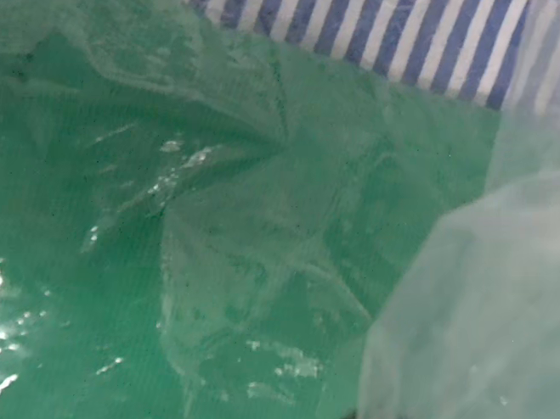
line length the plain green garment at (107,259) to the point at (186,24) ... 0.07 meters.
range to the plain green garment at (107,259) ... 0.17 meters.
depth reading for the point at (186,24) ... 0.17 meters.
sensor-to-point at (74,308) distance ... 0.17 meters.
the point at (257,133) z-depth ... 0.17 meters.
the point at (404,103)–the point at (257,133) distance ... 0.05 meters.
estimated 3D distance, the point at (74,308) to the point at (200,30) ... 0.08 meters.
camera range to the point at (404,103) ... 0.18 meters.
